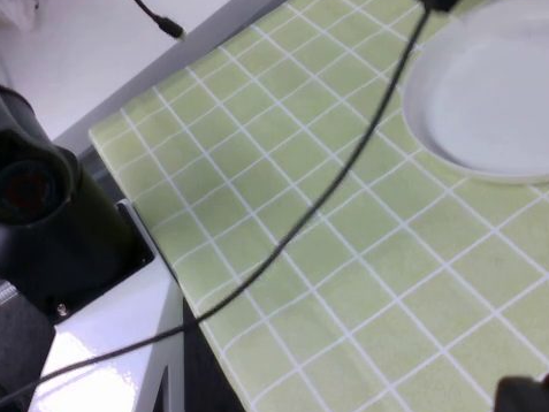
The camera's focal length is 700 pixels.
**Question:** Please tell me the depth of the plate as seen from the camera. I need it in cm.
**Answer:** approximately 51.6 centimetres

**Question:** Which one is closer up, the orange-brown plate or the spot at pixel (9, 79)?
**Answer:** not visible

